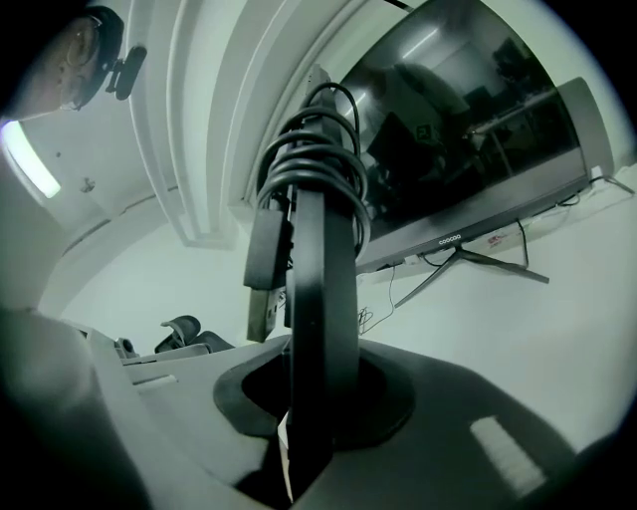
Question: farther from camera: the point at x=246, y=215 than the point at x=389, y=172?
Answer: yes

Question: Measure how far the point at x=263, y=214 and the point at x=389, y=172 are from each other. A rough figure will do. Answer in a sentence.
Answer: distance from the point at x=263, y=214 to the point at x=389, y=172 is roughly 26 centimeters

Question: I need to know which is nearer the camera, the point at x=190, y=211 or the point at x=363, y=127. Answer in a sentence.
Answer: In the comparison between the point at x=190, y=211 and the point at x=363, y=127, the closer to the camera is the point at x=363, y=127.

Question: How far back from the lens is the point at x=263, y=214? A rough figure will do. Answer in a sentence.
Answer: The range from the camera to the point at x=263, y=214 is 8 centimeters.

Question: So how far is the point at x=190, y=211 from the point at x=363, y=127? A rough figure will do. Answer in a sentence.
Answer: A string stretched from the point at x=190, y=211 to the point at x=363, y=127 would measure 181 centimeters.

